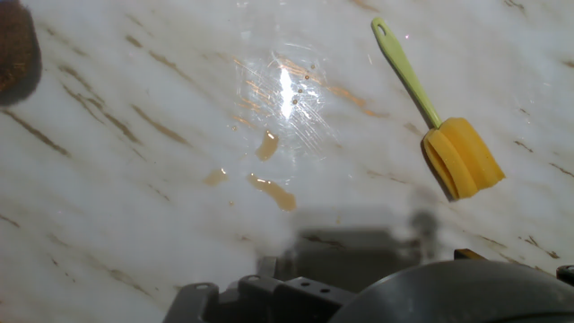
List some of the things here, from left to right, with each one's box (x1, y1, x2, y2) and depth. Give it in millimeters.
1. brown round object: [0, 0, 34, 92], 402 mm
2. brown liquid spill: [203, 169, 228, 187], 428 mm
3. brown liquid spill: [247, 173, 297, 211], 428 mm
4. brown liquid spill: [256, 130, 279, 162], 427 mm
5. yellow sponge brush: [371, 18, 505, 199], 387 mm

